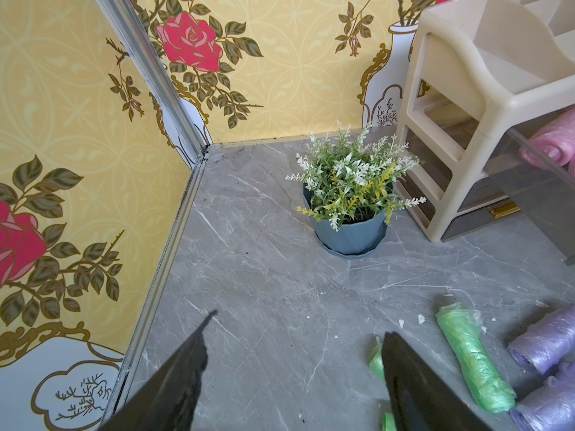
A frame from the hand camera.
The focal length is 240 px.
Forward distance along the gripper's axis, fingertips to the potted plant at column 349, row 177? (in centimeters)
21.7

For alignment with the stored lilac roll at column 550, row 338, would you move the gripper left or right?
right

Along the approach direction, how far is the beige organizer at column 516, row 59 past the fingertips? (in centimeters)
26.1

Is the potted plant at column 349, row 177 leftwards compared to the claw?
no

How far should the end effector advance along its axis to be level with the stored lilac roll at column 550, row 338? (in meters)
0.132

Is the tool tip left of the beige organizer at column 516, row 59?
yes

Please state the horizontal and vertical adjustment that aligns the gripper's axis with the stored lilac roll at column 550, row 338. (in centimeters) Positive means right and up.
(31.7, -17.7)

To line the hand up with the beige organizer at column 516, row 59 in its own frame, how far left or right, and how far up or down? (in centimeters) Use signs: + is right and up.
(26.4, 10.8)

